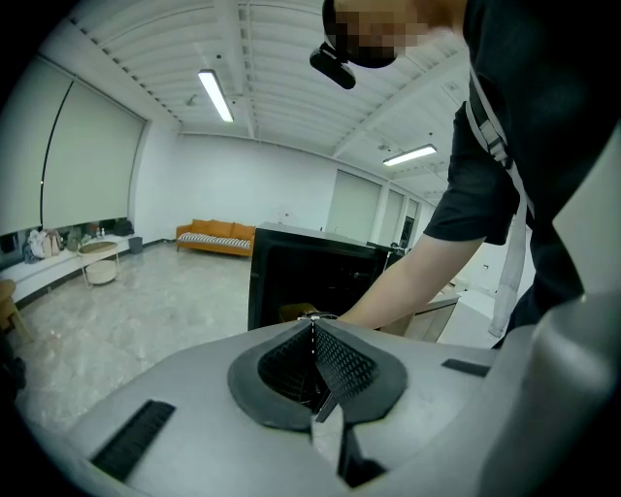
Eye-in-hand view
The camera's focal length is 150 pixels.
Question: depth from camera for pixel (356, 173)
(Unit: feet)
Answer: 11ft

Question: Where in the image can you see the orange sofa? Not visible? Then just say not visible.
Answer: (215, 235)

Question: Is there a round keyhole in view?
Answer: nope

Question: Estimate depth: pixel (315, 150). (Unit: feet)
Answer: 10ft

